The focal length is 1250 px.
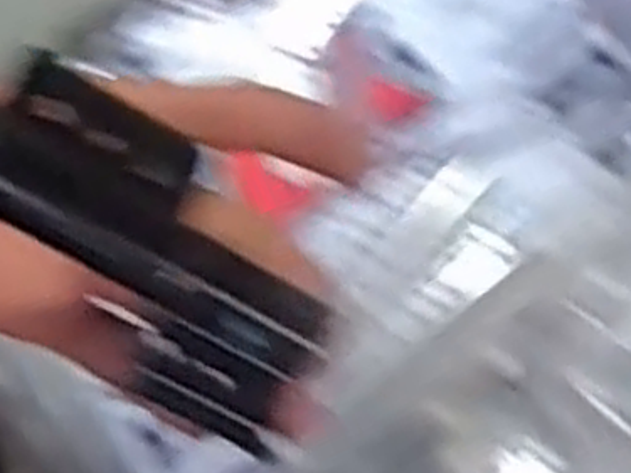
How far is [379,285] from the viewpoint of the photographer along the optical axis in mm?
574

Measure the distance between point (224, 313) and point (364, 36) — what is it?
32.8cm

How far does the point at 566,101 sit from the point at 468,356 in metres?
0.137

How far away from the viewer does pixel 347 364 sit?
0.559 meters

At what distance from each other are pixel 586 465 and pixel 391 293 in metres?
0.114

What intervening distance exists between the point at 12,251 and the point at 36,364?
0.729ft

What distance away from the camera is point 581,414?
20.73 inches

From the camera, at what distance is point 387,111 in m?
0.587

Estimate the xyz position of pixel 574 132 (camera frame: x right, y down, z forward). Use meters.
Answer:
(0.123, -0.049, 0.589)

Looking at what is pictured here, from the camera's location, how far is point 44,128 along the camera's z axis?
0.286 meters

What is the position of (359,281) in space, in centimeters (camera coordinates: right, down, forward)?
(2.0, 2.0, 57.2)

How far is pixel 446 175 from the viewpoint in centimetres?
58.8

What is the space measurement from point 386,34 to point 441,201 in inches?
3.40

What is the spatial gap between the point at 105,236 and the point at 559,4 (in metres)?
0.372

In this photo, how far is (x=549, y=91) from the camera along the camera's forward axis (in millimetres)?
594

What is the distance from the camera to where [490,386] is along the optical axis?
0.539m

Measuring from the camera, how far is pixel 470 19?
603mm

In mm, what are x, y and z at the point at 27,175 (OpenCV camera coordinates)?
(-63, -14, 280)
